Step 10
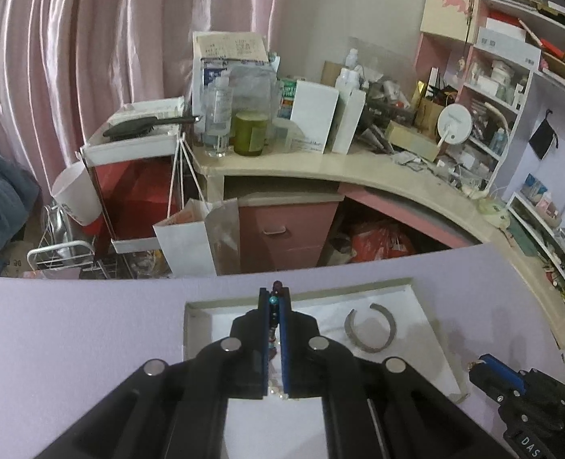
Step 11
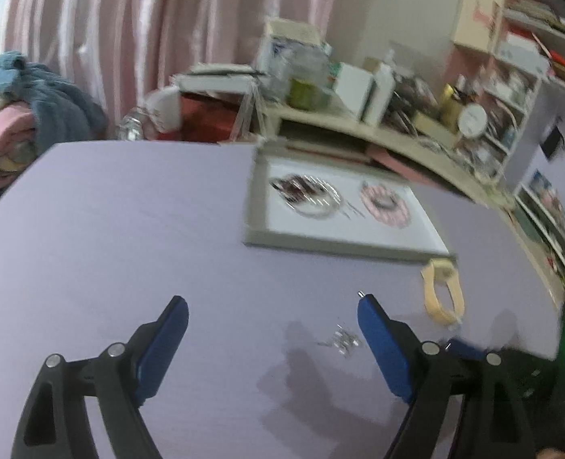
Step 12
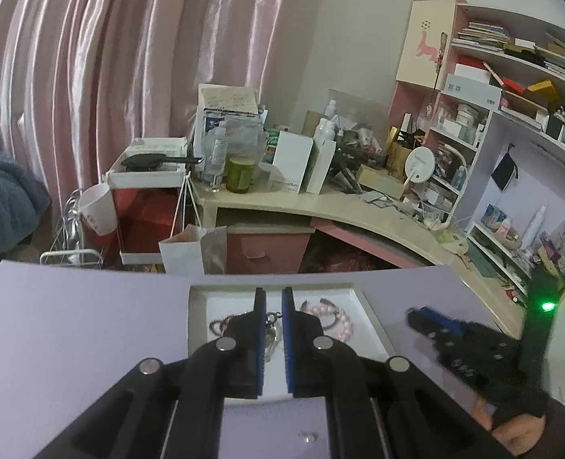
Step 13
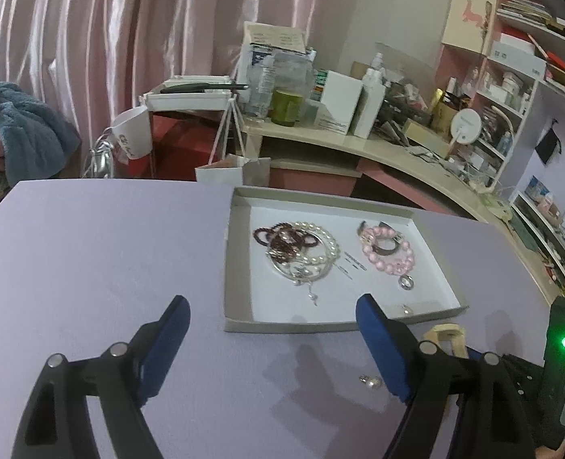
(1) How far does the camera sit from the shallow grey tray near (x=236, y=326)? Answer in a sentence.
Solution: Along the camera's viewing axis, the shallow grey tray near (x=236, y=326) is 18.9cm out.
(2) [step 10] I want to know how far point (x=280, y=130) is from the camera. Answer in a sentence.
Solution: Measured from the camera, point (x=280, y=130) is 59.8cm away.
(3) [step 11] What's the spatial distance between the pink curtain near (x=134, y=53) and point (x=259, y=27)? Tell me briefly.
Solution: Straight-line distance, the pink curtain near (x=134, y=53) to point (x=259, y=27): 51.0cm.
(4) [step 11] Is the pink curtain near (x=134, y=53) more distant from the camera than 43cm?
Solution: Yes.
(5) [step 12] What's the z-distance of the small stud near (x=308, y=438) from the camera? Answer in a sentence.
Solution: By my estimate, the small stud near (x=308, y=438) is 21.9cm from the camera.
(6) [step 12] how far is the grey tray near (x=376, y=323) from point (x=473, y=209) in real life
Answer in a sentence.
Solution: The real-world distance between point (x=473, y=209) and the grey tray near (x=376, y=323) is approximately 89.0cm.
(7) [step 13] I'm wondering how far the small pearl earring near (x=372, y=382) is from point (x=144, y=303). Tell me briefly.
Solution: Straight-line distance, point (x=144, y=303) to the small pearl earring near (x=372, y=382): 22.2cm.
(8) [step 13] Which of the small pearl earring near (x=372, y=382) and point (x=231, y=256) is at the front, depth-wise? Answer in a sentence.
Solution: Comparing the small pearl earring near (x=372, y=382) with point (x=231, y=256), the nearer to the camera is the small pearl earring near (x=372, y=382).
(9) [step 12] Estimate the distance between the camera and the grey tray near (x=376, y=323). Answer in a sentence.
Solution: The grey tray near (x=376, y=323) has a depth from the camera of 38.6cm.
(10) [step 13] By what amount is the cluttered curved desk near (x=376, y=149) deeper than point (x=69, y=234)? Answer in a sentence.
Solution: Behind point (x=69, y=234), at a greater camera distance, sits the cluttered curved desk near (x=376, y=149), by 48.8cm.
